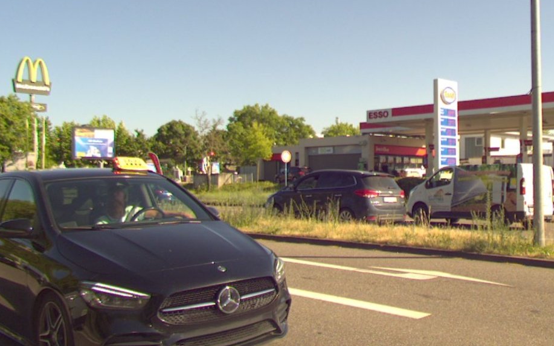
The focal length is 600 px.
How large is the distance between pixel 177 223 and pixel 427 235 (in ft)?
20.8

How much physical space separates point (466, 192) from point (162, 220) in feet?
43.8

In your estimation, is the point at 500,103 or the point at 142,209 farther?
the point at 500,103

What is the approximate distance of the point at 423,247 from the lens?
1037cm

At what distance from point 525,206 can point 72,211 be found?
12938 millimetres

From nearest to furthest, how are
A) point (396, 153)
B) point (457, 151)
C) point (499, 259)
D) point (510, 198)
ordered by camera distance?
point (499, 259) → point (510, 198) → point (457, 151) → point (396, 153)

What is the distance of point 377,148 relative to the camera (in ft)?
181

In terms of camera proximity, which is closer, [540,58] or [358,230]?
[540,58]

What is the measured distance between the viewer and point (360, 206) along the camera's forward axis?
1464 centimetres

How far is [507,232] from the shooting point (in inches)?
377

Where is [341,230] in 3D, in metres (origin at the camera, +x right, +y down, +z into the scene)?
(1.34, 1.16, 12.34)

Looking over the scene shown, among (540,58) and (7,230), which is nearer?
(7,230)

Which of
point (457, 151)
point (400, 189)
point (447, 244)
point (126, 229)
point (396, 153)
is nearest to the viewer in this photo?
point (126, 229)

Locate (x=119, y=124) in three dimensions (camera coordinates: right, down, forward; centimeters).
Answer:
(-1814, -564, 7488)

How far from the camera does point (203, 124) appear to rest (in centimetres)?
4794

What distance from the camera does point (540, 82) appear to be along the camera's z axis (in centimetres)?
922

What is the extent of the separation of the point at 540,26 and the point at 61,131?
7902cm

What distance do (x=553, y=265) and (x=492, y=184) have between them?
30.0 feet

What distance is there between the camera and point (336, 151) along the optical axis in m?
57.5

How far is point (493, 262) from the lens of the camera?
357 inches

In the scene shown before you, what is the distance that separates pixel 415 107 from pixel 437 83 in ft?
38.5

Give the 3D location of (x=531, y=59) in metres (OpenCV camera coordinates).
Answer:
(4.10, -1.78, 9.19)

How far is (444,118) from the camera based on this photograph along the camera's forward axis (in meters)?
30.5
